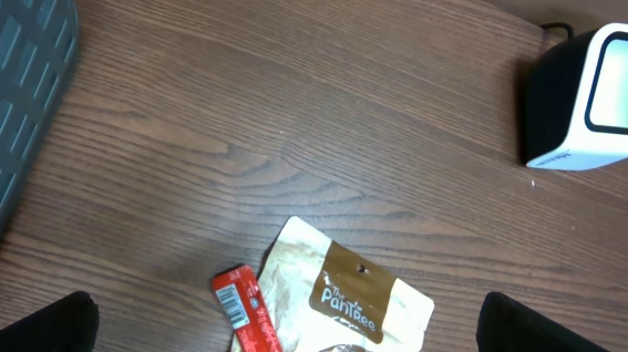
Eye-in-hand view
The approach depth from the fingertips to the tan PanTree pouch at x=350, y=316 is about 5.7 inches.
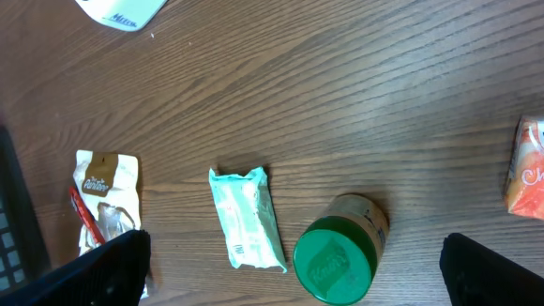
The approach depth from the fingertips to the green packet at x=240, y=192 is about 8.1 inches.
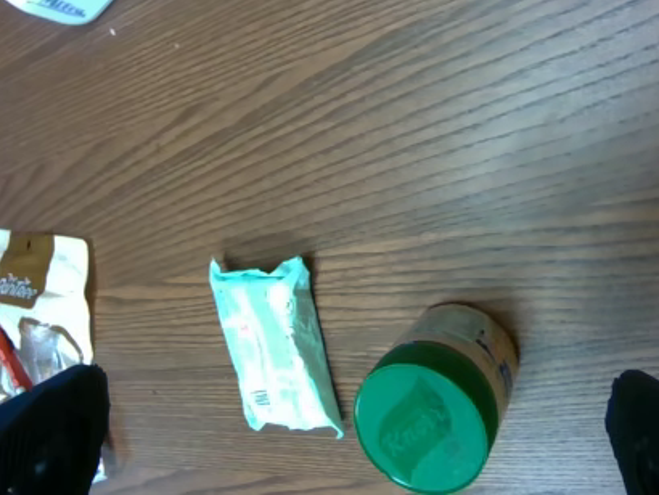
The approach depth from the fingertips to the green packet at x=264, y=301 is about 8.1 inches.
